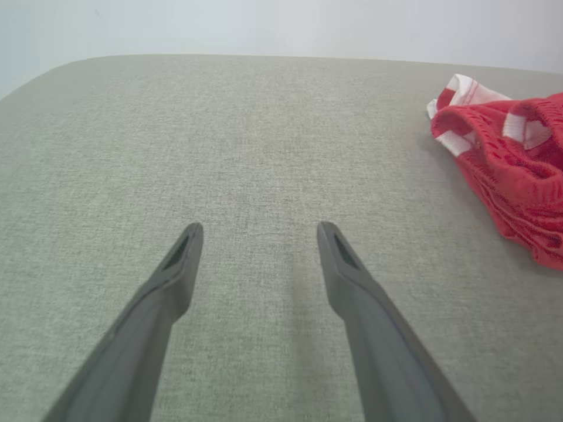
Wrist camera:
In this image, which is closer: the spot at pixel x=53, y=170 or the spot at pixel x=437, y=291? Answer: the spot at pixel x=437, y=291
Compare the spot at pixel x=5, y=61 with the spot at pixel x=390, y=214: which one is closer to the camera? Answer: the spot at pixel x=390, y=214
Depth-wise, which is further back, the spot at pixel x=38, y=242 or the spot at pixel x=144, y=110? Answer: the spot at pixel x=144, y=110
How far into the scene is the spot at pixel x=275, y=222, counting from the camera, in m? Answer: approximately 0.170 metres
